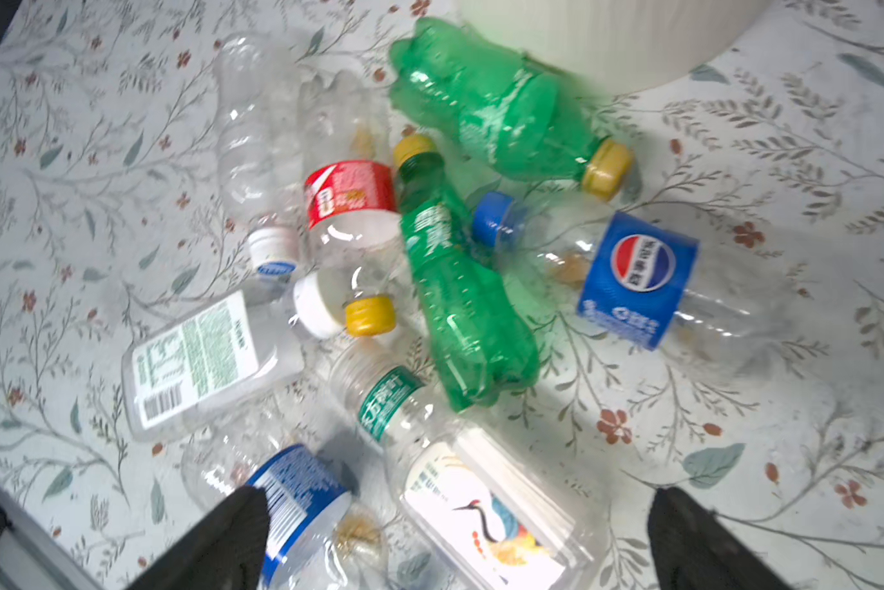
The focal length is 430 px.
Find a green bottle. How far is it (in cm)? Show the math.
Position in the image: (466, 88)
Endpoints: (391, 47), (623, 178)
Apparent span = √((623 - 391)² + (178 - 47)²) = 266 px
True span ≈ 15.8 cm
Depth = focal length × true span / apparent span = 430 × 15.8 / 266 = 25.5 cm
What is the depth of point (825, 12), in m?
0.259
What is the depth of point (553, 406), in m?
0.255
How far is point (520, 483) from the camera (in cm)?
19.8
